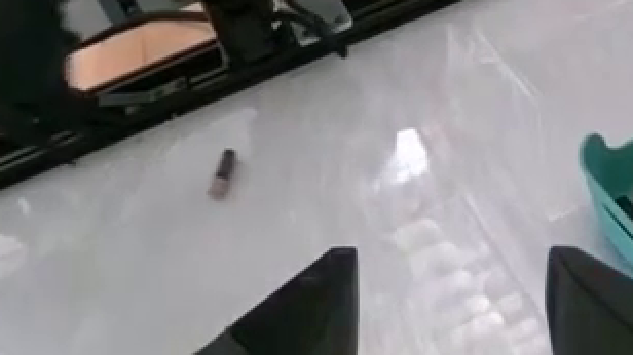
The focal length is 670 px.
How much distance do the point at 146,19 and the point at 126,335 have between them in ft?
1.327

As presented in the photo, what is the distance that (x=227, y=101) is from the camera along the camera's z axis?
23.27 inches

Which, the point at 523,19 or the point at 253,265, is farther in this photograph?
the point at 523,19

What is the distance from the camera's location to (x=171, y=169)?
1.814ft

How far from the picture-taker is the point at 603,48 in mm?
481

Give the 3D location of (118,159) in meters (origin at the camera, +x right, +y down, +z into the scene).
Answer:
(-0.165, -0.016, 0.586)

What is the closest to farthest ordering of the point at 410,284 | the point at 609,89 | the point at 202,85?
1. the point at 410,284
2. the point at 609,89
3. the point at 202,85

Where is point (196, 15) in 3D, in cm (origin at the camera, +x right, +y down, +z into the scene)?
(-12.1, -16.7, 70.1)

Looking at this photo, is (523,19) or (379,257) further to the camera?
(523,19)

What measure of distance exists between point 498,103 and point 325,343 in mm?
431

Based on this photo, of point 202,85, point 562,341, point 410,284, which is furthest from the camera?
point 202,85

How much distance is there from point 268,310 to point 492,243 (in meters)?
0.339

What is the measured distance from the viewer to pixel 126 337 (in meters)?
0.448

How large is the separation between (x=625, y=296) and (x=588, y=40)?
1.525 ft

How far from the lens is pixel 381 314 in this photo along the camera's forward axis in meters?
0.391

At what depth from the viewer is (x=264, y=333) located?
0.075 m

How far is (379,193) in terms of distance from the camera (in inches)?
18.05

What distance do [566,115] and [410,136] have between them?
11.2cm

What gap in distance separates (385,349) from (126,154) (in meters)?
0.312

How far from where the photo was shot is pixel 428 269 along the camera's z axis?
0.402 m

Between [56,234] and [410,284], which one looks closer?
[410,284]

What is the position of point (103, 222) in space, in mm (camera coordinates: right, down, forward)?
(-161, 34, 534)

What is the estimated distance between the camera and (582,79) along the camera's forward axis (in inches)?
18.39
